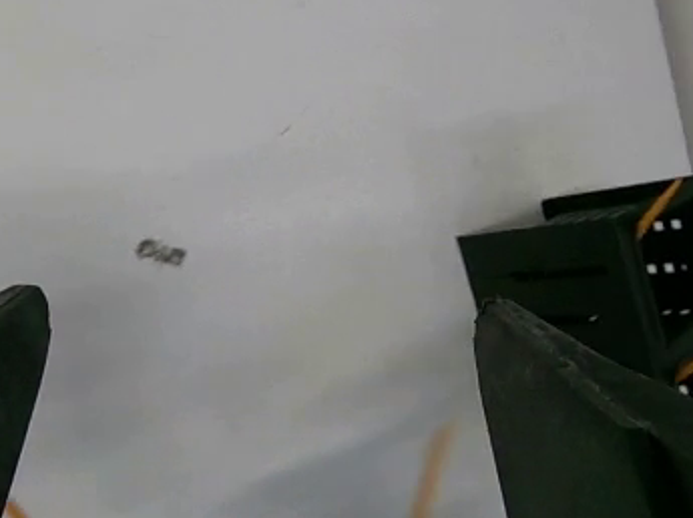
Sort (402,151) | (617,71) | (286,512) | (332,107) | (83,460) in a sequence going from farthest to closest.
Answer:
(617,71), (402,151), (332,107), (286,512), (83,460)

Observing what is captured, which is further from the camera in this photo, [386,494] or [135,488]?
[386,494]

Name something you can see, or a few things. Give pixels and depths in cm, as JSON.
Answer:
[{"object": "black container", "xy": [629, 280], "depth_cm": 47.3}]

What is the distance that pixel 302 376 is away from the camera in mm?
483

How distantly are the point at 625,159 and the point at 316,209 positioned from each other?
1.113 ft

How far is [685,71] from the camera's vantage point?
0.767m

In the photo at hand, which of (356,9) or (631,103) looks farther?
(631,103)

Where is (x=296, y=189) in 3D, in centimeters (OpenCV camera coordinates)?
(-3.2, -4.3, 48.9)

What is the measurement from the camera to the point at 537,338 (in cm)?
11.8

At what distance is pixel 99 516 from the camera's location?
1.314 feet

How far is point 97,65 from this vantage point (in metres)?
0.416

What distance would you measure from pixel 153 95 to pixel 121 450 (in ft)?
0.638

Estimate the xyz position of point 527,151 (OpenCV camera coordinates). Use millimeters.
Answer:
(140, -85, 625)

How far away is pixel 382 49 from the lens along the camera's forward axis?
543mm

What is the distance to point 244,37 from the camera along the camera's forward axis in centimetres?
47.4

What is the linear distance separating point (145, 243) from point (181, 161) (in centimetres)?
5.3

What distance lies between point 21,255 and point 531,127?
0.408 m

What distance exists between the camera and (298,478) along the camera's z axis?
0.475 m
